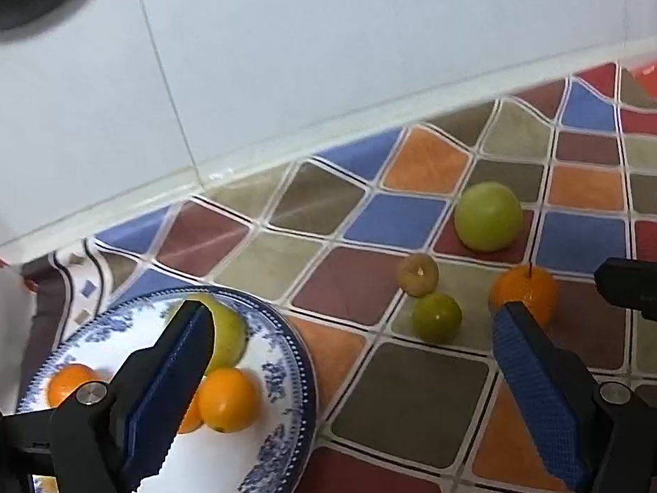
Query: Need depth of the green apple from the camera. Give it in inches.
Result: It's roughly 11.3 inches from the lens.
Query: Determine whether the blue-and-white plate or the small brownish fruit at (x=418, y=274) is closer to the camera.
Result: Looks like the blue-and-white plate.
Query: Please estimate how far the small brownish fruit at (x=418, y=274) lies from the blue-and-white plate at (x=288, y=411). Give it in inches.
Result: approx 4.6 inches
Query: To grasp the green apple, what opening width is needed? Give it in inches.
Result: Close to 2.0 inches.
